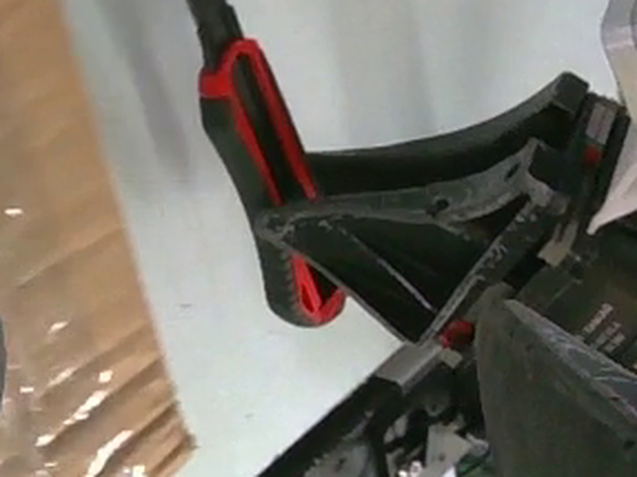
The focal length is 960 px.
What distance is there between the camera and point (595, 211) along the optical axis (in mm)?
312

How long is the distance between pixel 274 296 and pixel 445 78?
23.1 centimetres

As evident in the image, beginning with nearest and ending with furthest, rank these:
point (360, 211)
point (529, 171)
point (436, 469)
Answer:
point (529, 171)
point (360, 211)
point (436, 469)

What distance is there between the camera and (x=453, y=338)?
355 mm

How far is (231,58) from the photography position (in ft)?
1.105

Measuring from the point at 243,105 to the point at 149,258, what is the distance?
0.365 ft

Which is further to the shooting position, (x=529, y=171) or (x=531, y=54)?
(x=531, y=54)

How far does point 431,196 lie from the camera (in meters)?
0.338

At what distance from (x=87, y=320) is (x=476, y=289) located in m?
0.139

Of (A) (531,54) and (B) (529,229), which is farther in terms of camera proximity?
(A) (531,54)

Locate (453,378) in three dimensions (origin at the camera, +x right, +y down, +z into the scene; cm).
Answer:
(8.5, 8.9, 62.1)

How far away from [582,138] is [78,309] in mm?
169

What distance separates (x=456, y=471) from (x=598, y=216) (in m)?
0.360

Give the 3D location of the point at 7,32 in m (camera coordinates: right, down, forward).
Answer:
(-0.076, -0.051, 0.227)

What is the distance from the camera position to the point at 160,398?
0.284m

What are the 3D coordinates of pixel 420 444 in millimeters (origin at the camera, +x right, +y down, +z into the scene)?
(61, 126, 598)

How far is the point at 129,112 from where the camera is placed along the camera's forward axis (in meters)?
0.404

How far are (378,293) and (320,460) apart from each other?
0.687ft

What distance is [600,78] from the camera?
2.406 ft

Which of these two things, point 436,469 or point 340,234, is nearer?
point 340,234

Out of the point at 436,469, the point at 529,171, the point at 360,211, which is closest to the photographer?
the point at 529,171

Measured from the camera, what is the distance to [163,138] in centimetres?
42.1

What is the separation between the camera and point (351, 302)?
0.545 meters
